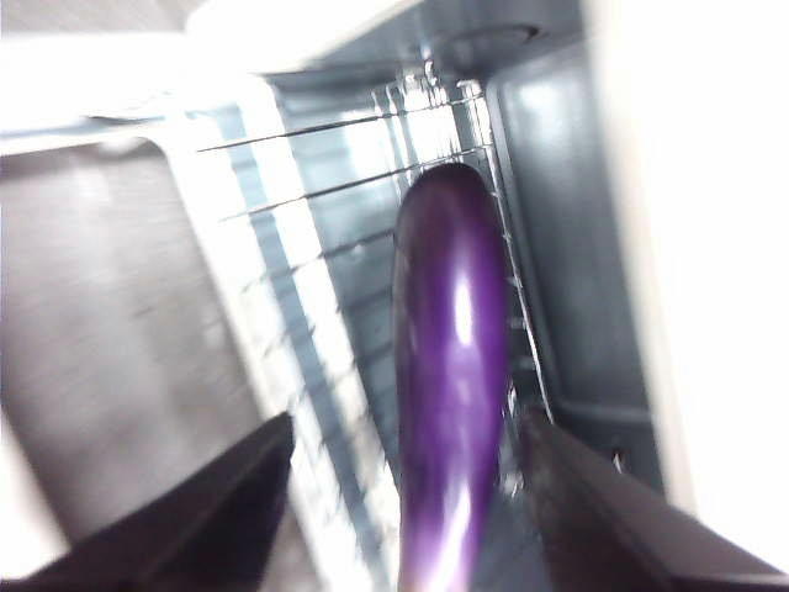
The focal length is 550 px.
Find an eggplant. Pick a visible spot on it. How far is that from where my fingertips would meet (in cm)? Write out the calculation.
Where the fingertips would meet: at (408, 427), depth ≈ 12.3 cm
Eggplant: at (450, 270), depth ≈ 18.7 cm
Forward = object depth − fingertip depth = 18.7 − 12.3 = 6.4 cm
Right of the fingertips ≈ 1.5 cm
Down from the fingertips ≈ -3.8 cm
Straight-line distance = √(forward² + right² + down²) = √(6.4² + 1.5² + (-3.8)²) = 7.6 cm
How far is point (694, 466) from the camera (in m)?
0.15
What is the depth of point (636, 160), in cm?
13.5
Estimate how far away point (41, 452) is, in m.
0.21
